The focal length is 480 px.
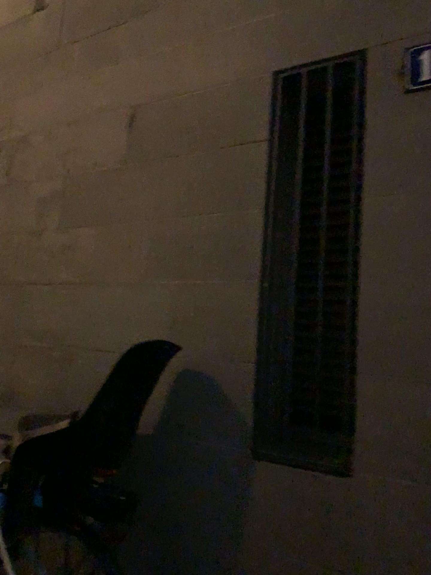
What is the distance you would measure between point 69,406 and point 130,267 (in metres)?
0.67

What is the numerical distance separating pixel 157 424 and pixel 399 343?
37.6 inches

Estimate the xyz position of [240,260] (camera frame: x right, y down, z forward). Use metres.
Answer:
(0.10, -0.08, 1.79)

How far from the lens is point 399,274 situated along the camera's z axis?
1.48 m

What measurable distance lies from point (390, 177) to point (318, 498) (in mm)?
1047

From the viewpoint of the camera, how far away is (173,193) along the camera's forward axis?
6.58 feet

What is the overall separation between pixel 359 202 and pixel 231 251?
494mm

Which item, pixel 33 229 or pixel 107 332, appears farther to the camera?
pixel 33 229

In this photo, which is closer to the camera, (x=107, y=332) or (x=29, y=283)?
(x=107, y=332)

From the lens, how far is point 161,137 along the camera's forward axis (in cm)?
209

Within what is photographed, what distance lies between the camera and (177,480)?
177 cm

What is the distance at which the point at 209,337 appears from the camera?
5.94 feet

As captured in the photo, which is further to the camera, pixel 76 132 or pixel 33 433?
pixel 76 132

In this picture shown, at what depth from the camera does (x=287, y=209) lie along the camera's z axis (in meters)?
1.95

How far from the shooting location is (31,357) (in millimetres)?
2293

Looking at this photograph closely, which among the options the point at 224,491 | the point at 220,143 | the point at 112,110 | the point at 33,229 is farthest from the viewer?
the point at 33,229

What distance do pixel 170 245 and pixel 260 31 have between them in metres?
0.91

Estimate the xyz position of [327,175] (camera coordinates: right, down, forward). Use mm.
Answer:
(464, -434, 1968)

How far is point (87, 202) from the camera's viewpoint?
7.43 ft

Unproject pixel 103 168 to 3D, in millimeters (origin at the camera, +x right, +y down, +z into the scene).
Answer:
(-520, -527, 2244)

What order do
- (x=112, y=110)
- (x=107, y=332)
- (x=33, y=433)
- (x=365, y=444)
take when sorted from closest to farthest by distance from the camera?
(x=365, y=444), (x=33, y=433), (x=107, y=332), (x=112, y=110)

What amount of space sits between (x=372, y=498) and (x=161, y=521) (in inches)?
31.2

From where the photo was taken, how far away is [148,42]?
2.21 meters
